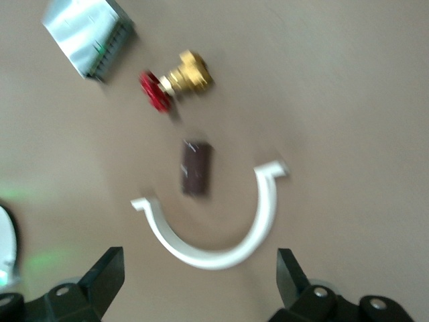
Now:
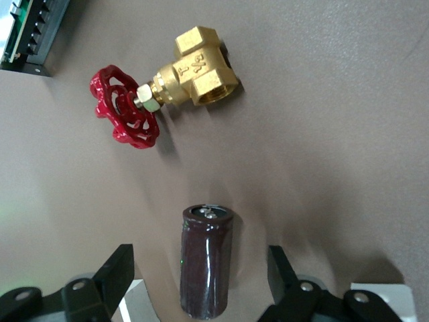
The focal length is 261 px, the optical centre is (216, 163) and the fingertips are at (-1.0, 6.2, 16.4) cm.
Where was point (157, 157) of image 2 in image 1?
[170, 121]
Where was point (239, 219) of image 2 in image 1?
[212, 147]
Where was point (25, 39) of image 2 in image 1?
[98, 61]
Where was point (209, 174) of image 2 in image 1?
[197, 127]
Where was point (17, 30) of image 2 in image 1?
[98, 57]
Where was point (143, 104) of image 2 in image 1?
[165, 89]
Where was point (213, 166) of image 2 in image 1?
[199, 123]
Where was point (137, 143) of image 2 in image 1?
[161, 108]
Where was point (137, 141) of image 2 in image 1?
[162, 106]
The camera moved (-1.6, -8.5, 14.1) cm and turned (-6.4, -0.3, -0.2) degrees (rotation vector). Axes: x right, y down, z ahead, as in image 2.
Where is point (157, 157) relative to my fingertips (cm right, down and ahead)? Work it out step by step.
In image 1: (170, 121)
Lens distortion: small
With the camera's turn undone = (170, 121) rotated by (6.4, 0.3, 0.2) degrees = (170, 90)
Shift in y = 90 - 157 = -67 px
Pixels from centre = 90 - 163 = -73 px
Depth = (focal length * move down - pixels from centre * move ahead) / shift = (261 * (-8.5) - (-73) * 14.1) / (-67) = (-2218.5 - (-1029.3)) / (-67) = -1189.2 / (-67) = 17.7 cm
Right of the camera = (x - centre x) * depth / focal length = (157 - 216) * 17.7 / 261 = -4.0 cm
Down from the camera = (y - centre y) * depth / focal length = (157 - 163) * 17.7 / 261 = -0.4 cm
Offset = (right, down, depth) - fingertips = (-4.0, -0.4, 17.7) - (-1.0, 6.2, 16.4) = (-3.0, -6.6, 1.3) cm
Between the fingers? no
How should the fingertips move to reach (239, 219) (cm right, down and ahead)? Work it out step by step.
In image 1: (212, 147)
Lens distortion: small
With the camera's turn undone = (212, 147) rotated by (6.4, 0.3, 0.2) degrees = (213, 117)
Shift in y = 117 - 219 = -102 px
Pixels from centre = 117 - 163 = -46 px
Depth = (focal length * move down - pixels from centre * move ahead) / shift = (261 * (-8.5) - (-46) * 14.1) / (-102) = (-2218.5 - (-648.6)) / (-102) = -1569.9 / (-102) = 15.4 cm
Right of the camera = (x - centre x) * depth / focal length = (239 - 216) * 15.4 / 261 = 1.4 cm
Down from the camera = (y - centre y) * depth / focal length = (219 - 163) * 15.4 / 261 = 3.3 cm
Offset = (right, down, depth) - fingertips = (1.4, 3.3, 15.4) - (-1.0, 6.2, 16.4) = (2.4, -2.9, -1.0) cm
Between the fingers? no
